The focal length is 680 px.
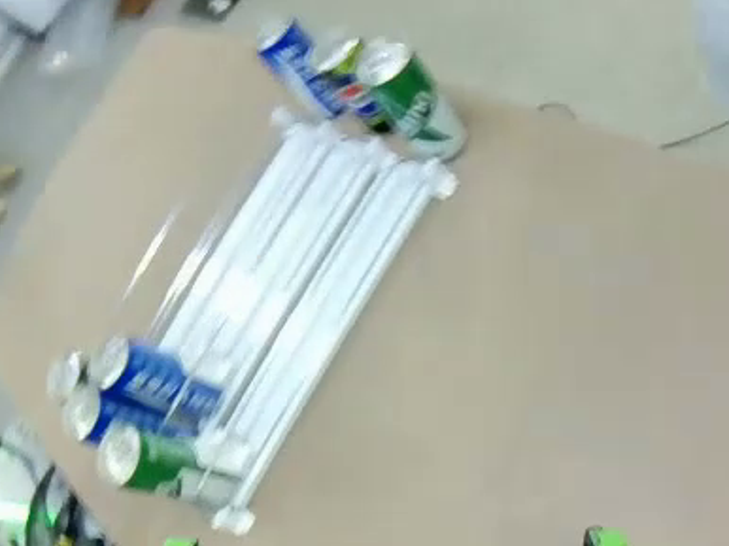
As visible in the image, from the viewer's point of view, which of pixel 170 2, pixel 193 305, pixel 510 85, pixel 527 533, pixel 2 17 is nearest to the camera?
pixel 527 533

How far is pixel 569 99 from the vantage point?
5.464 ft

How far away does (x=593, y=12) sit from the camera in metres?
1.734

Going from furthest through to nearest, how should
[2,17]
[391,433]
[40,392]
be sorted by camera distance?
1. [2,17]
2. [40,392]
3. [391,433]

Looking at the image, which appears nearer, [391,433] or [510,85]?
[391,433]

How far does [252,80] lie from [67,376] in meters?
0.444

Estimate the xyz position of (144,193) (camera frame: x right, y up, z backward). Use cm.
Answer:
(-29.5, 10.9, -89.1)

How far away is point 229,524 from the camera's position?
59.2cm

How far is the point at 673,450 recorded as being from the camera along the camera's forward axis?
44.9cm

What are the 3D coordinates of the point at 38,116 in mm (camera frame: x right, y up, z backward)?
(-1700, 840, -3266)

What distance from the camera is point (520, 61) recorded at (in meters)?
1.794

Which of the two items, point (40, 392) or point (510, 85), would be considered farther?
point (510, 85)

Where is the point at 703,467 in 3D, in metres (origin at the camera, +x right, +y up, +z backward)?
(0.240, -0.135, -0.433)

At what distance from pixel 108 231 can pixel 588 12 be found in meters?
1.441

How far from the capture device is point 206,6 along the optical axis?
2.733 m

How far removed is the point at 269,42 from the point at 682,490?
549 millimetres

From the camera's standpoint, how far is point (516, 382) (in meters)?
0.531

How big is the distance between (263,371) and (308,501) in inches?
5.41

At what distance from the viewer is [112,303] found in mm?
840

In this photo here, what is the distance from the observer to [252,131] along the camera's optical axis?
0.819m

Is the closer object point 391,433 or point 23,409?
point 391,433

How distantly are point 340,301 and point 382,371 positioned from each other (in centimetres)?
8.3

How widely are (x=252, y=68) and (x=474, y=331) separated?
501 mm
